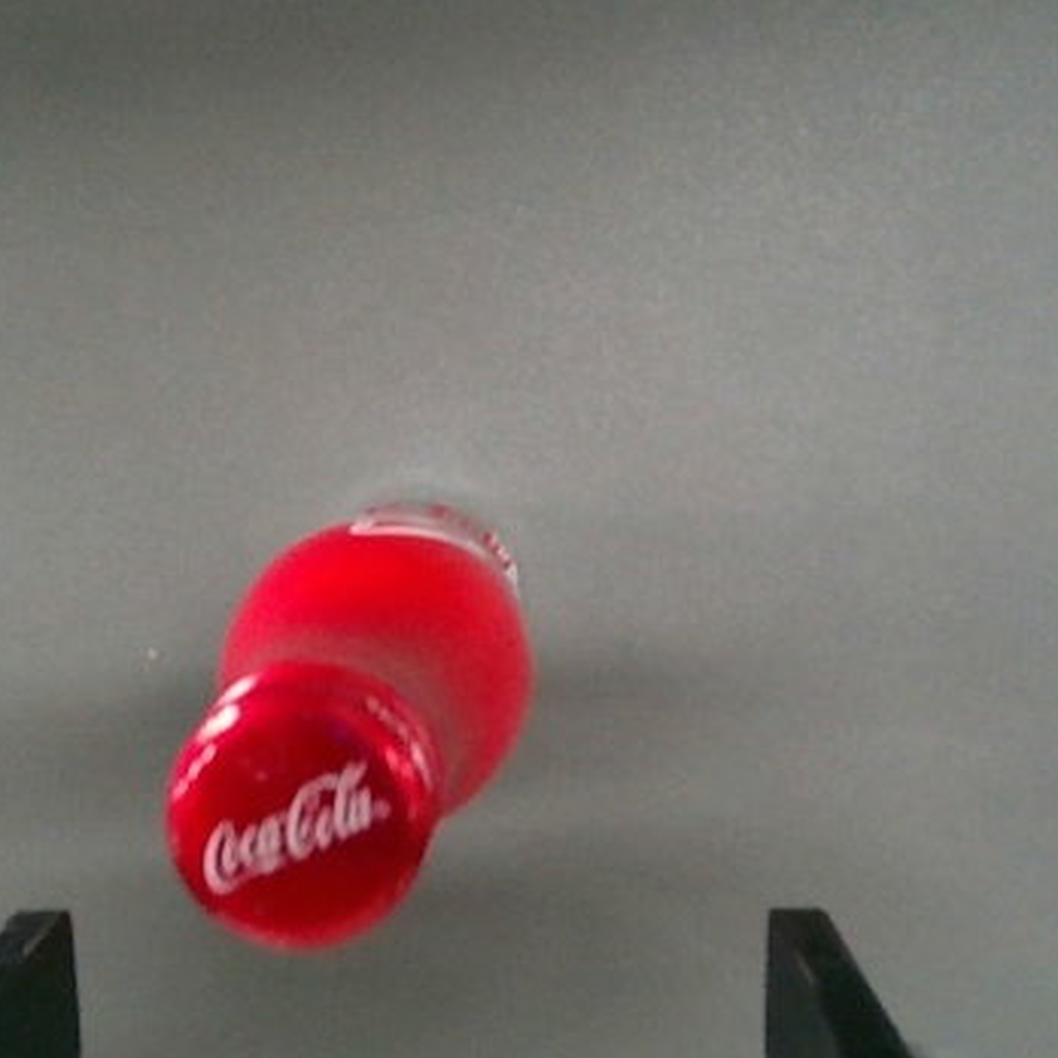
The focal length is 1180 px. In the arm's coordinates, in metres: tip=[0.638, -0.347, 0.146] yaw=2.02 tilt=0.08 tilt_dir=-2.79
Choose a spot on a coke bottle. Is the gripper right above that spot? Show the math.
Coke bottle: pixel (360, 755)
Spot straight below the gripper: (408, 930)
Gap right in the picture: about -0.005 m
Gap up in the picture: about 0.024 m
Picture right, in the arm's axes = (cos(yaw), sin(yaw)) = (cos(2.02), sin(2.02)) = (-0.434, 0.901)
Picture up, in the arm's axes = (-sin(yaw), cos(yaw)) = (-0.901, -0.434)
Move = gap right * picture right + gap up * picture up = -0.005 * (-0.434, 0.901) + 0.024 * (-0.901, -0.434) = (-0.019, -0.015) m
Goal = tip + move = (0.638, -0.347) + (-0.019, -0.015) = (0.619, -0.362) m
Length of the move = sqrt((-0.019)^2 + (-0.015)^2) = 0.024 m
Lined up (within 0.02 m)? 0.024 >= 0.02, so no
